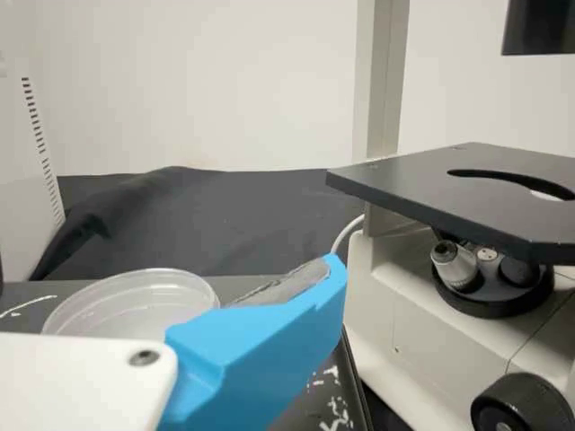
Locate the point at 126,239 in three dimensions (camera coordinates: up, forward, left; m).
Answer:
(-0.044, 0.697, 0.287)

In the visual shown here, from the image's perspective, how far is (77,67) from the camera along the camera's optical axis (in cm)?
104.9

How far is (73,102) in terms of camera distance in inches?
42.66

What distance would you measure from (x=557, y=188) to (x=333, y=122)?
0.837 meters

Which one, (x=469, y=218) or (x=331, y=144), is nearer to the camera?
(x=469, y=218)

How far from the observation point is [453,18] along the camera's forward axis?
3.028ft

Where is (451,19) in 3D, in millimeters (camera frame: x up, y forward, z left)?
(456, 924, -381)

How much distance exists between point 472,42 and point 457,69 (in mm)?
64

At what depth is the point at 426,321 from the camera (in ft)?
1.001

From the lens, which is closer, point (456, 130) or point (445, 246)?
point (445, 246)

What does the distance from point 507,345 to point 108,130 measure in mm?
1117

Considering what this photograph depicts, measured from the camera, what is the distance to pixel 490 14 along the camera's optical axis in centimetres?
91.3

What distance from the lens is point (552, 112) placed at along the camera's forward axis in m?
0.958

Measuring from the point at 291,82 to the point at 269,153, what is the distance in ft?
0.665

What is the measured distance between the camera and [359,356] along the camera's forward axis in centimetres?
37.9

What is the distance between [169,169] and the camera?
1.084 meters

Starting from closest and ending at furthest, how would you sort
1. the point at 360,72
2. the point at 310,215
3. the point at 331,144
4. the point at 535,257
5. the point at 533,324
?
the point at 535,257 < the point at 533,324 < the point at 360,72 < the point at 310,215 < the point at 331,144

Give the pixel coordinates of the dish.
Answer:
[130,303]
